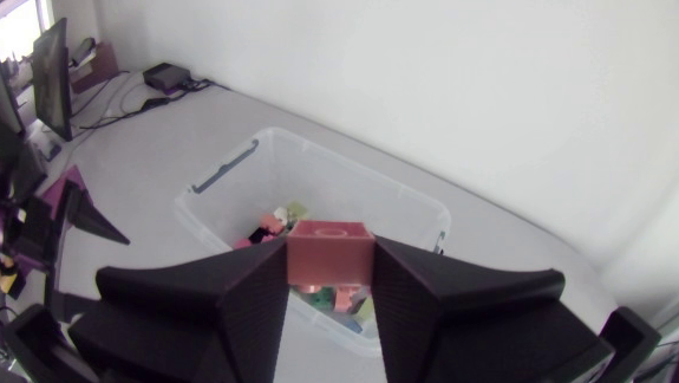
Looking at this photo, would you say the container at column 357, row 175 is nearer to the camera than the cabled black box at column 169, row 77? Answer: yes
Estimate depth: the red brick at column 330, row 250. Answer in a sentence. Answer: The range from the camera to the red brick at column 330, row 250 is 9.8 cm.
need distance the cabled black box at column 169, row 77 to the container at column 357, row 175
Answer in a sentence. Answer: distance from the cabled black box at column 169, row 77 to the container at column 357, row 175 is roughly 85.4 cm
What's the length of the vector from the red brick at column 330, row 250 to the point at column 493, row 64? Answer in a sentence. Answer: The segment joining the red brick at column 330, row 250 and the point at column 493, row 64 has a length of 47.5 cm.
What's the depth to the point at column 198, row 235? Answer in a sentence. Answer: The depth of the point at column 198, row 235 is 25.5 cm.
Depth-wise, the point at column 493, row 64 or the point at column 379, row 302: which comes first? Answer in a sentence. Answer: Looking at the point at column 493, row 64 and the point at column 379, row 302, what sits nearer the lens is the point at column 379, row 302.
